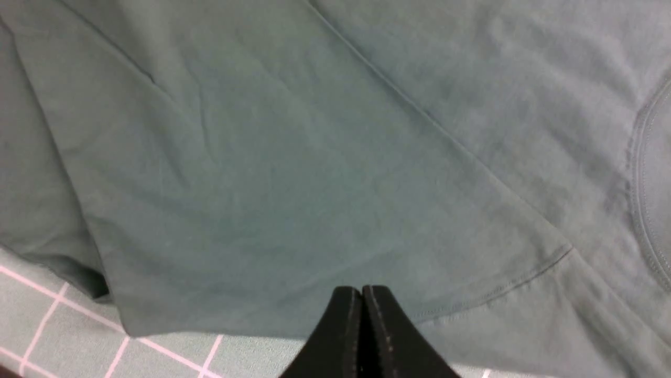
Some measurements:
1. what depth is the point at (310,167) at
A) 0.286 m B) 0.142 m
A)
2. what depth is the point at (526,221) at
A) 0.537 m B) 0.282 m
B)
3. what depth is the point at (125,198) at
A) 0.286 m B) 0.162 m
A)
4. what depth is the point at (14,192) at
A) 0.162 m B) 0.288 m
B)
5. what depth is the point at (603,197) at
A) 0.130 m B) 0.281 m
B)
6. what depth is the point at (196,82) at
A) 0.063 m B) 0.136 m C) 0.294 m
C)
7. Depth to the point at (337,268), please.
A) 0.279 m B) 0.139 m
A)
8. Estimate, in the real 3D scene, the distance from the point at (526,221) to the point at (14,192).
A) 0.186 m B) 0.507 m C) 0.113 m D) 0.307 m
D)
